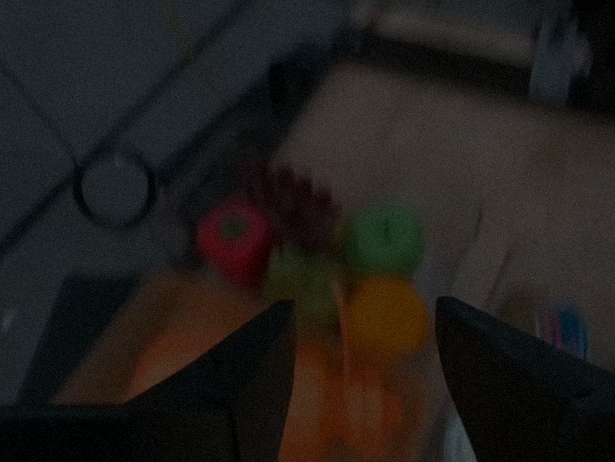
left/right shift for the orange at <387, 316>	Right by 3.7 centimeters
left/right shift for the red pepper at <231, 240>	Left by 9.2 centimeters
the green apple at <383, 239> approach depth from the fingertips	24.8 centimeters
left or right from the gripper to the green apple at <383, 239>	Right
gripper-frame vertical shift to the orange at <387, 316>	Down by 11.4 centimeters
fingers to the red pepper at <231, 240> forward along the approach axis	24.1 centimeters
